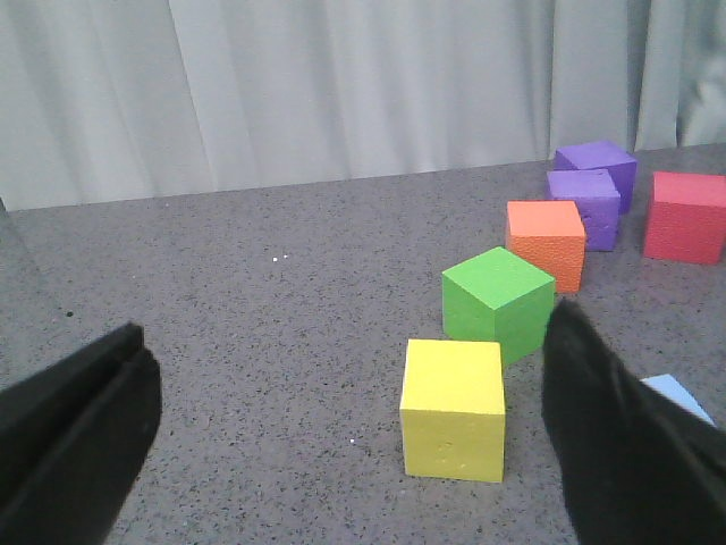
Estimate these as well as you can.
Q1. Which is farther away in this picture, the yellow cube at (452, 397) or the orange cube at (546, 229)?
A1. The orange cube.

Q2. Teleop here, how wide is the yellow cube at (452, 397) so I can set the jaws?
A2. ~0.059 m.

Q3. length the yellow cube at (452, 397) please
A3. ~0.083 m.

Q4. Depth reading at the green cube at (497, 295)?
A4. ~0.402 m.

